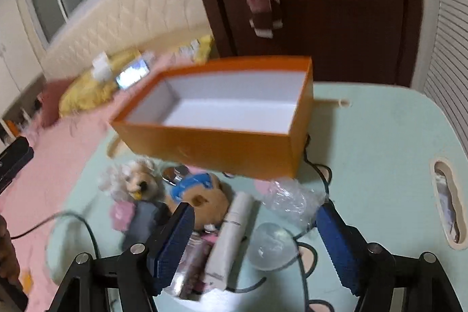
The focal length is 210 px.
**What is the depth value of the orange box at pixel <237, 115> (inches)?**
10.6

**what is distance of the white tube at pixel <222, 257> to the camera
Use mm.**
136

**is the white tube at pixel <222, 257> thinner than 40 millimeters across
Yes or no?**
Yes.

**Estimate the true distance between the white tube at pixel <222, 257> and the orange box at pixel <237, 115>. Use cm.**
18.1

